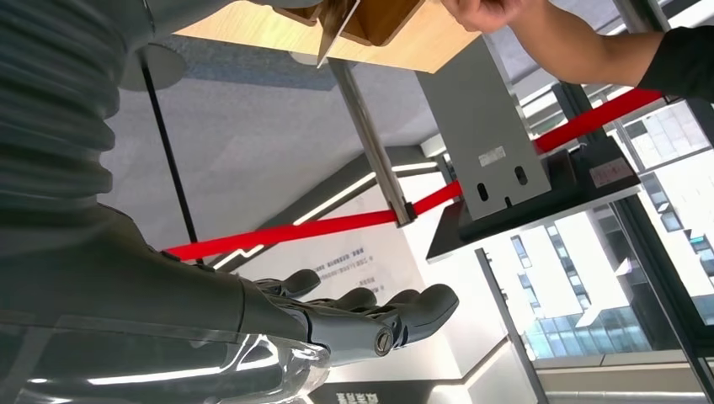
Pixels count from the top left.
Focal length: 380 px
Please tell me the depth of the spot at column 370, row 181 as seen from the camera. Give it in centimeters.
Its depth is about 319.1 centimeters.
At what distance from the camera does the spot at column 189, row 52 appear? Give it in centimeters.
Depth: 144.6 centimeters.
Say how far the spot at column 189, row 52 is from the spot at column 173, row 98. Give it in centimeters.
Close to 30.8 centimeters.
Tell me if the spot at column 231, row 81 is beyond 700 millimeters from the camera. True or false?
true
